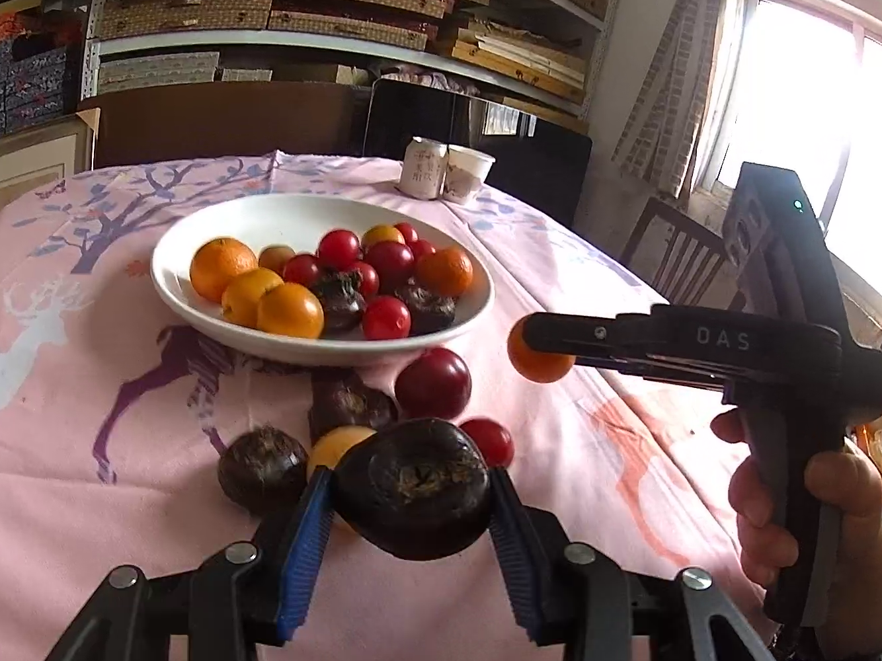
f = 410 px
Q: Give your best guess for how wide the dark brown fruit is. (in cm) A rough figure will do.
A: 4
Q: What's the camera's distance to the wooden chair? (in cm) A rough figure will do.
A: 82
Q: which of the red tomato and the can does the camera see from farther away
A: can
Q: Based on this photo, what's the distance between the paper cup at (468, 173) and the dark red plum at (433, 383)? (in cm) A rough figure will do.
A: 48
